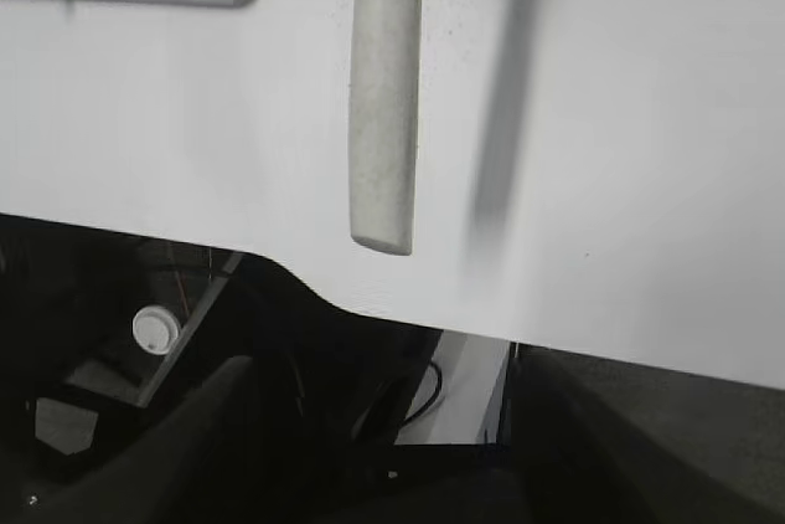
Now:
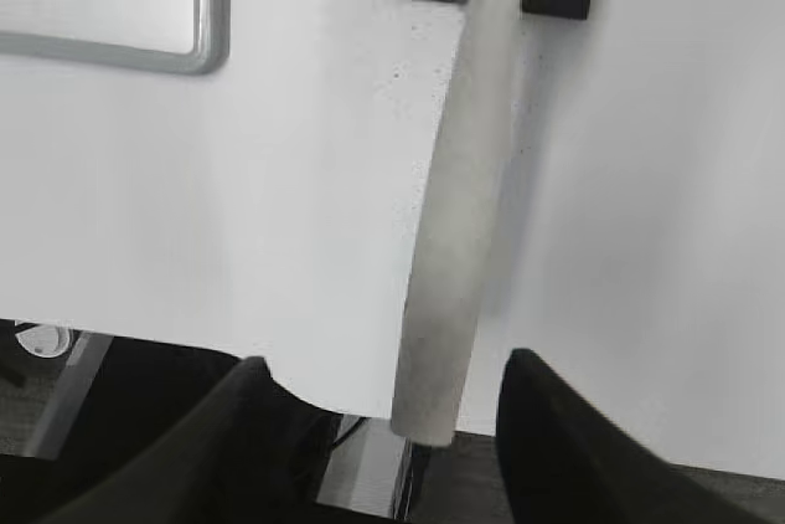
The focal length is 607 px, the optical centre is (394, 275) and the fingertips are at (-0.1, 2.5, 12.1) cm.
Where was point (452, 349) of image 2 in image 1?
[383, 133]
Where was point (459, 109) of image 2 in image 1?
out of view
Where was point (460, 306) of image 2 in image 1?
[383, 92]
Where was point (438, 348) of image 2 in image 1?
[371, 132]
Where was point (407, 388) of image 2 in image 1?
[354, 179]
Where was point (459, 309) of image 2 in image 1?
[383, 96]
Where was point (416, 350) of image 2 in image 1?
[354, 141]
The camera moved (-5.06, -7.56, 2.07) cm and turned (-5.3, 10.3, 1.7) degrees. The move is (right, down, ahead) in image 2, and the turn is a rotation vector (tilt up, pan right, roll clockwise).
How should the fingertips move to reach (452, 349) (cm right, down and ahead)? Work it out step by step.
In image 1: (383, 133)
Lens distortion: small
With the camera's turn undone = (383, 133) rotated by (5.3, -10.3, -1.7) degrees = (265, 71)
Shift in y = 71 - 349 = -278 px
Pixels from centre = 71 - 275 = -204 px
Depth = (focal length · move down - pixels from centre · move ahead) / shift = (607 · (-7.56) - (-204) · 2.07) / (-278) = (-4588.92 - (-422.28)) / (-278) = -4166.64 / (-278) = 15.0 cm
Right of the camera = (x - centre x) · depth / focal length = (452 - 394) · 15.0 / 607 = 1.4 cm
Down from the camera = (y - centre y) · depth / focal length = (349 - 275) · 15.0 / 607 = 1.8 cm
Offset = (right, down, depth) - fingertips = (1.4, 1.8, 15.0) - (-0.1, 2.5, 12.1) = (1.5, -0.7, 2.9) cm
Between the fingers? no
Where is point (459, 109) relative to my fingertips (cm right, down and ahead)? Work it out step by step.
In image 1: out of view, so can't triangulate
Depth by eye ≈ 12.8 cm
Right of the camera = (x - centre x) · depth / focal length = (459 - 394) · 12.8 / 607 = 1.4 cm
Down from the camera = (y - centre y) · depth / focal length = (109 - 275) · 12.8 / 607 = -3.5 cm
Offset = (right, down, depth) - fingertips = (1.4, -3.5, 12.8) - (-0.1, 2.5, 12.1) = (1.5, -6.0, 0.7) cm
Between the fingers? no
